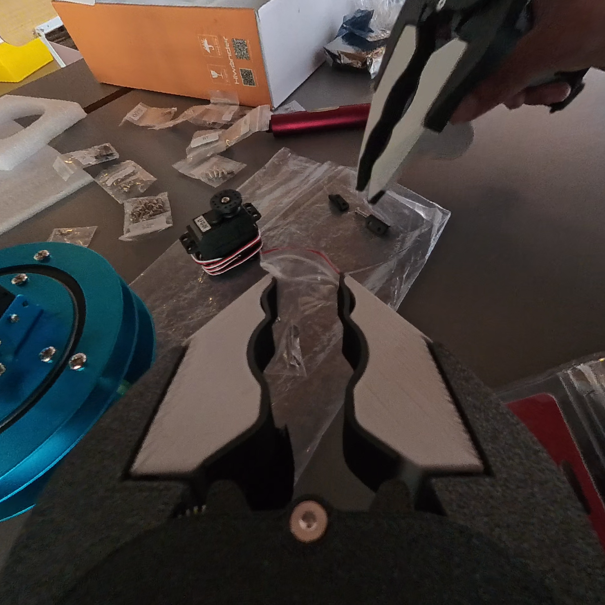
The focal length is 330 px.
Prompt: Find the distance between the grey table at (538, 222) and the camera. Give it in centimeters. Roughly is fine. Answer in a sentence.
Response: From the lens, the grey table at (538, 222) is about 24 cm away.

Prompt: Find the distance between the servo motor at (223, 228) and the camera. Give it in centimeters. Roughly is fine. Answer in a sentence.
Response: From the lens, the servo motor at (223, 228) is about 22 cm away.

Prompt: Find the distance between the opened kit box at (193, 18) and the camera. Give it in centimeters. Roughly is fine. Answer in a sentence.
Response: From the lens, the opened kit box at (193, 18) is about 33 cm away.

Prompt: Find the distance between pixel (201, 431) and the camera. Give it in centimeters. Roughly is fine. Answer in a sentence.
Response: From the lens, pixel (201, 431) is about 7 cm away.

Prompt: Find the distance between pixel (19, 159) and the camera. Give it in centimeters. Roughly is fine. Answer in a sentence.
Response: From the lens, pixel (19, 159) is about 36 cm away.

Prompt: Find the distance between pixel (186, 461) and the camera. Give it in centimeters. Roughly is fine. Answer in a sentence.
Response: From the lens, pixel (186, 461) is about 6 cm away.

